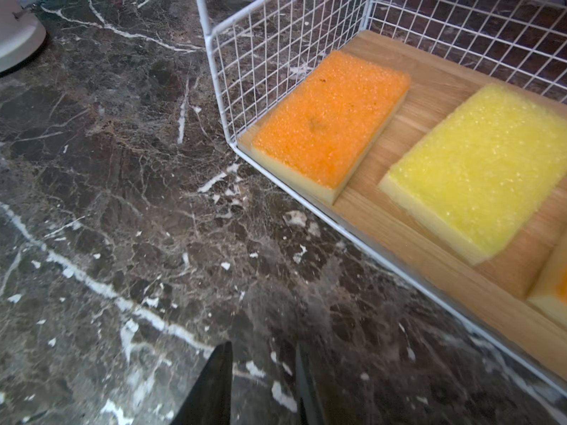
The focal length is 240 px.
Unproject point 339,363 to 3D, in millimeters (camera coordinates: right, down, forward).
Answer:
(31, 80, 135)

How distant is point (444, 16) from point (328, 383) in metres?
0.38

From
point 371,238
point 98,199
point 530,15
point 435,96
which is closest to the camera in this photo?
point 371,238

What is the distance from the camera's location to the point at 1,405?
0.389 ft

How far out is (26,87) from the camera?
24.6 cm

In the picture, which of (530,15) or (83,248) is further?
(530,15)

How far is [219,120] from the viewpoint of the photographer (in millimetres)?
222

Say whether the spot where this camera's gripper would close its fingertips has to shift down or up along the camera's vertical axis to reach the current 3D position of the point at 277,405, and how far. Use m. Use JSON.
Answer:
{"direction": "down", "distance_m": 0.044}

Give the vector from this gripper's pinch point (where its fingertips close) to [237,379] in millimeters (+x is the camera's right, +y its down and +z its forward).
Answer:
(-16, 35, 37)

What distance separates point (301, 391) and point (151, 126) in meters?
0.23

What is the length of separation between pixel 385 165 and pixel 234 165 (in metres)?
0.12

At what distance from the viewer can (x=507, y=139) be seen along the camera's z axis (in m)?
0.17

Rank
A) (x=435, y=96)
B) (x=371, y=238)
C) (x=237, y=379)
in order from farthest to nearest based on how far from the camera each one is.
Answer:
(x=435, y=96)
(x=371, y=238)
(x=237, y=379)

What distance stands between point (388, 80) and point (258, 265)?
16.8 centimetres

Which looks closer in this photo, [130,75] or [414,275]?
[414,275]

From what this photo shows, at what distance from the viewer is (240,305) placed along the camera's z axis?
0.15 m

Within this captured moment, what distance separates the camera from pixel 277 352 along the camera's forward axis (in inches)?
5.37

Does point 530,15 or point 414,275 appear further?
point 530,15

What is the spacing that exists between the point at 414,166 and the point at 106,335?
21.6 centimetres

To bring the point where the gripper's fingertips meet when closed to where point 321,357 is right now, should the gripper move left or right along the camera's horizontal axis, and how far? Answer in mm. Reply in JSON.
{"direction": "right", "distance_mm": 31}

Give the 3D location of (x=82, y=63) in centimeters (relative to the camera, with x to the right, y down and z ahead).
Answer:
(-23.7, -16.4, 26.4)

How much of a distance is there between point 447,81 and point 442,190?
13.2cm

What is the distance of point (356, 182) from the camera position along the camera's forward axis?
178mm

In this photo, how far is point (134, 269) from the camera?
15.6 cm

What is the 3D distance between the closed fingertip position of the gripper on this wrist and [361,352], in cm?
7.4

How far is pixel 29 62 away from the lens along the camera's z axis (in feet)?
0.88

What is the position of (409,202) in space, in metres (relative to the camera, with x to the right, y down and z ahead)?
(0.077, -0.006, 0.155)
